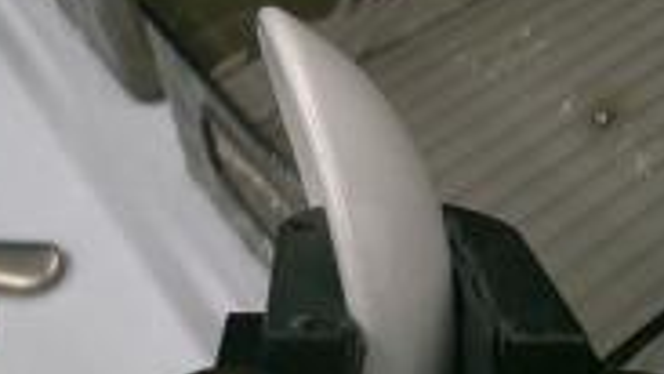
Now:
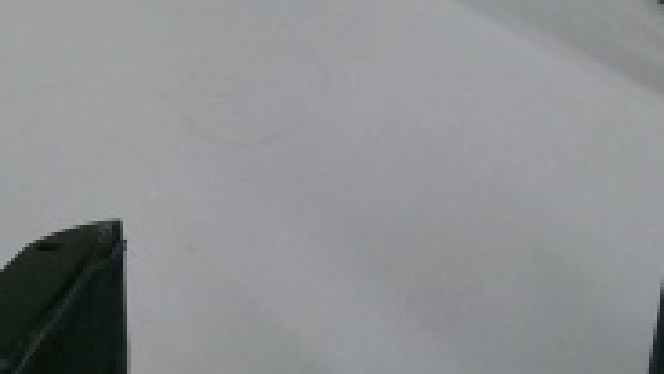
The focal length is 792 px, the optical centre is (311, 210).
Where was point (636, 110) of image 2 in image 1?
out of view
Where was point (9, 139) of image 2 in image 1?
out of view
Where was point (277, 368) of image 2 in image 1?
out of view
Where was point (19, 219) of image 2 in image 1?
out of view
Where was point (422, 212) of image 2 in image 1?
out of view
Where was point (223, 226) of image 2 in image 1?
out of view
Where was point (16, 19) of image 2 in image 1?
out of view
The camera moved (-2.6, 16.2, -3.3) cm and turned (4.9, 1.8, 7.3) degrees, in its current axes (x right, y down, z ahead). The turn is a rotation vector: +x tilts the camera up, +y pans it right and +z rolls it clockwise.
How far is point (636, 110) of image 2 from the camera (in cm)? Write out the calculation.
Same point in image 1: out of view, so can't triangulate
Depth ~ 18.8 cm
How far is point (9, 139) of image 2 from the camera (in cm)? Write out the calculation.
Same point in image 1: out of view, so can't triangulate
Depth ~ 20.5 cm
